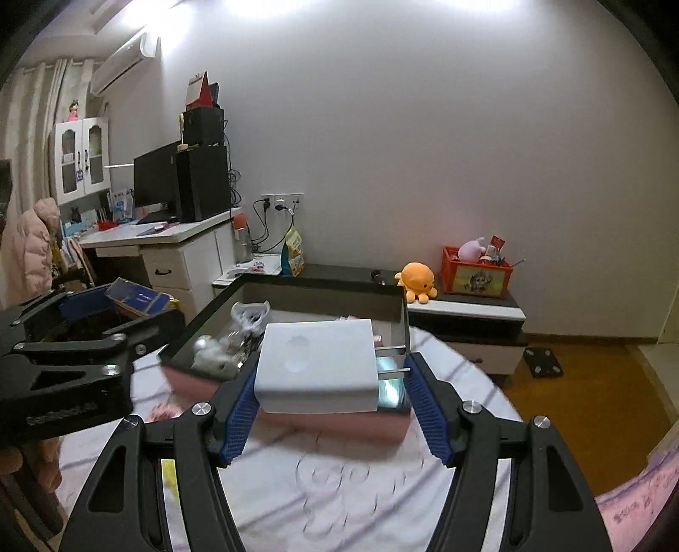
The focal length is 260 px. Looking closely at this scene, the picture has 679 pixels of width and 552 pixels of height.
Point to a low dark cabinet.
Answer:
[340, 272]

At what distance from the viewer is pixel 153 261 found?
3.248 ft

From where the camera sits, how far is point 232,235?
1293mm

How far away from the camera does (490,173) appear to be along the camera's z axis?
1.008 meters

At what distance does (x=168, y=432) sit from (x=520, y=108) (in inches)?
60.97

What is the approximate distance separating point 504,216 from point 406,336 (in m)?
1.183

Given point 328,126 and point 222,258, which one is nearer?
point 328,126

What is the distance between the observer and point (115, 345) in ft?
0.249

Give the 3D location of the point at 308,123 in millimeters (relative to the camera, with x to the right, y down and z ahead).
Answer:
(-126, -821, 1091)

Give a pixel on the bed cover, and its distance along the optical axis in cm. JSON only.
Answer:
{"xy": [361, 488], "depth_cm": 17.6}

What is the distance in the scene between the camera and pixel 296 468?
0.196 meters

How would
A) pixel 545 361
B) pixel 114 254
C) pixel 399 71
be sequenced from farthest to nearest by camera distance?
pixel 545 361
pixel 114 254
pixel 399 71

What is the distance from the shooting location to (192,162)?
961mm

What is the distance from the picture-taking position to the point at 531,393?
0.972 m

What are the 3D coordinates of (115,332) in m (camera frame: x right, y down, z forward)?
(-0.098, 0.018, 0.085)

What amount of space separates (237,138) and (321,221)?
67.5 centimetres

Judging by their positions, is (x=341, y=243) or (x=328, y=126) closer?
(x=328, y=126)

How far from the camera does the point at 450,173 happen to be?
1.065 metres

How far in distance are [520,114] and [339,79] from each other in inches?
35.95
